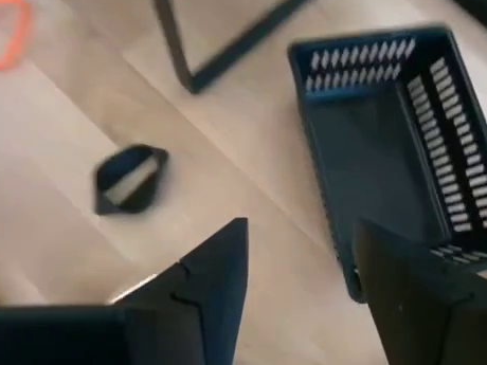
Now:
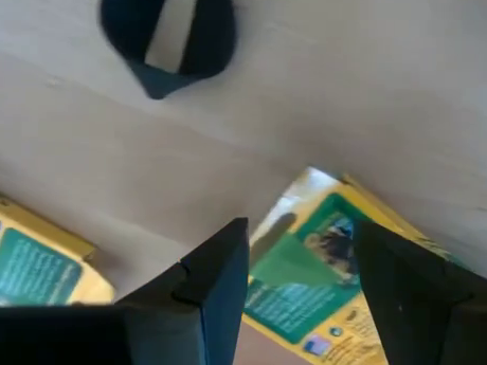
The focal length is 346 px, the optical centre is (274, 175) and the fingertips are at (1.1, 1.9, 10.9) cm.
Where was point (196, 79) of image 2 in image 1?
[124, 212]
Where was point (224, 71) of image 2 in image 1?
[140, 214]
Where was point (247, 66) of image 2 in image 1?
[153, 216]
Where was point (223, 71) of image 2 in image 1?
[139, 214]
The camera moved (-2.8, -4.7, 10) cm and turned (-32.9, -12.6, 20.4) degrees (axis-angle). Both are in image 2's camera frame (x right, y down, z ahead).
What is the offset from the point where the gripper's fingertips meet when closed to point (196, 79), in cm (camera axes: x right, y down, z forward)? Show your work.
Match in image 1: (124, 212)
Lens distortion: small
Corrected for the turn = (124, 212) rotated by (32.9, 12.6, -20.4) degrees = (187, 49)
Disparity in y = 49 - 79 = -30 px
Pixels from centre = 49 - 175 = -126 px
Depth = (focal length * move down - pixels from centre * move ahead) / disparity = (346 * (-4.7) - (-126) * 10) / (-30) = (-1626.2 - (-1260)) / (-30) = -366.2 / (-30) = 12.2 cm
Right of the camera = (x - centre x) * depth / focal length = (196 - 274) * 12.2 / 346 = -2.8 cm
Down from the camera = (y - centre y) * depth / focal length = (79 - 175) * 12.2 / 346 = -3.4 cm
From the fingertips = (right, down, depth) - fingertips = (-2.8, -3.4, 12.2) - (1.1, 1.9, 10.9) = (-3.9, -5.3, 1.3) cm
Between the fingers? no
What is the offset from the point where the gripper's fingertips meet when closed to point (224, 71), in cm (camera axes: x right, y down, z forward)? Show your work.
Match in image 1: (140, 214)
Lens distortion: small
Corrected for the turn = (140, 214) rotated by (32.9, 12.6, -20.4) degrees = (202, 44)
Disparity in y = 44 - 71 = -27 px
Pixels from centre = 44 - 175 = -131 px
Depth = (focal length * move down - pixels from centre * move ahead) / disparity = (346 * (-4.7) - (-131) * 10) / (-27) = (-1626.2 - (-1310)) / (-27) = -316.2 / (-27) = 11.7 cm
Right of the camera = (x - centre x) * depth / focal length = (224 - 274) * 11.7 / 346 = -1.7 cm
Down from the camera = (y - centre y) * depth / focal length = (71 - 175) * 11.7 / 346 = -3.5 cm
From the fingertips = (right, down, depth) - fingertips = (-1.7, -3.5, 11.7) - (1.1, 1.9, 10.9) = (-2.8, -5.4, 0.8) cm
Between the fingers? no
